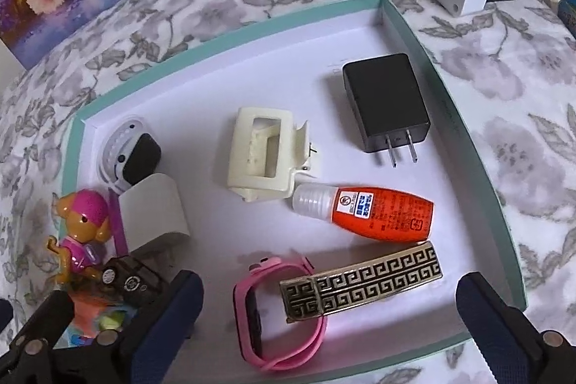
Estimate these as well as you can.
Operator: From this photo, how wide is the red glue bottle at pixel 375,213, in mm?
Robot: Roughly 25 millimetres.
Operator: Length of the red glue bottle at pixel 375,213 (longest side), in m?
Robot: 0.076 metres, roughly.
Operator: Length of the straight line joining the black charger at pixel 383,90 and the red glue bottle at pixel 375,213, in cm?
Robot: Around 7.1 centimetres, point to point.
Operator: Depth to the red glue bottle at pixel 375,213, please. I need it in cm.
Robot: 15.4 centimetres, roughly.
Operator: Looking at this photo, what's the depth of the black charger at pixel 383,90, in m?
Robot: I'd say 0.168 metres.
